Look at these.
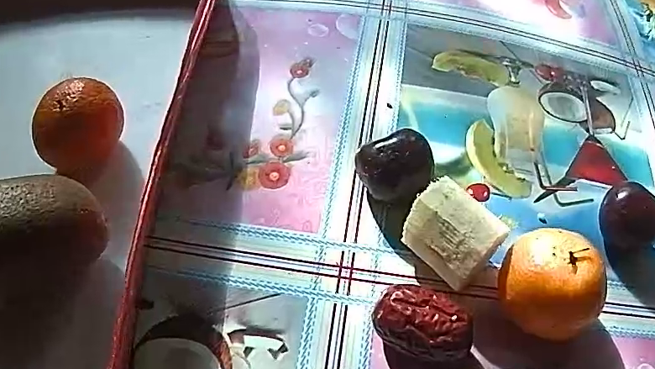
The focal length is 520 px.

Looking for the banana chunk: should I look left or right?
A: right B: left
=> A: right
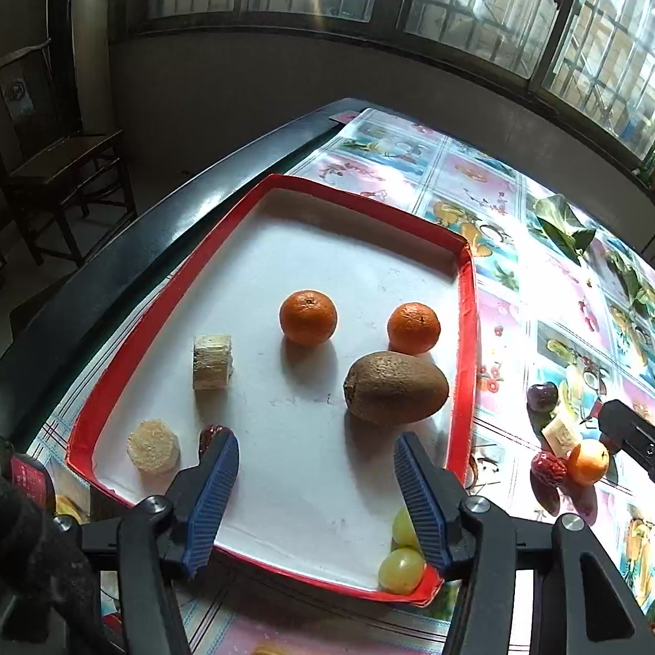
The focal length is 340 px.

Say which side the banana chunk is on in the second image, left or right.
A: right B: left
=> B: left
